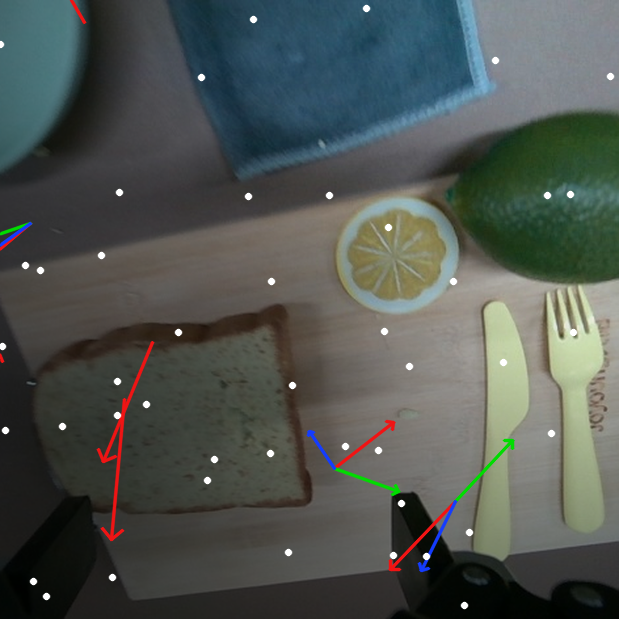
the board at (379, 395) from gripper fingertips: 13.4 cm
